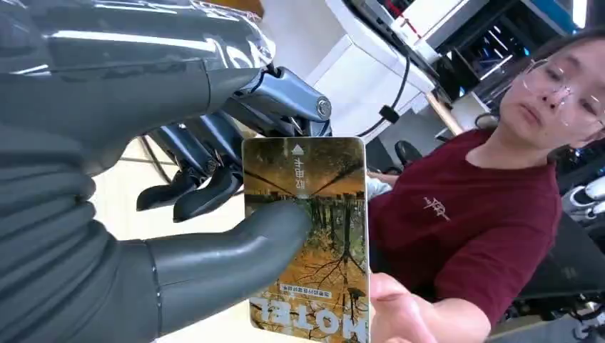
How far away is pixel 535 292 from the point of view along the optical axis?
539 mm

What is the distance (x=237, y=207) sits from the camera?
0.366 m

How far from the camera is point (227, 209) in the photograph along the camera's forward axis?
35.2 centimetres

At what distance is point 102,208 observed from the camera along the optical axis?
0.831 ft
